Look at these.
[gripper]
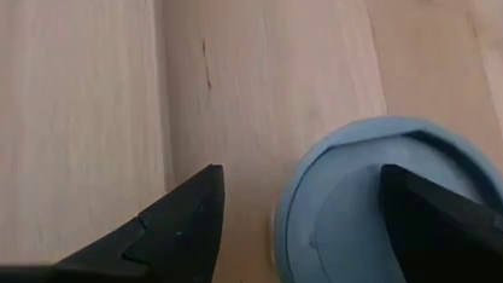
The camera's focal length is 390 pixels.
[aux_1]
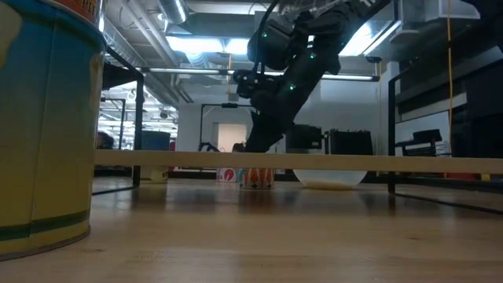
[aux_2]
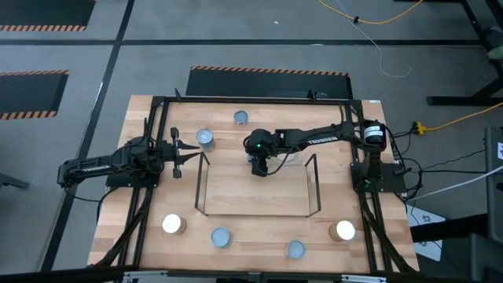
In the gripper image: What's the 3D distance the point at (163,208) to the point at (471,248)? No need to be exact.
About 2 inches, straight-line.
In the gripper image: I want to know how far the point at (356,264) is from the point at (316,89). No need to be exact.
Close to 3 inches.
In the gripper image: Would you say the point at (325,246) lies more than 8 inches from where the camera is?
Nope
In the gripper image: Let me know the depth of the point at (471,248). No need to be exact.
It's about 3 inches away.
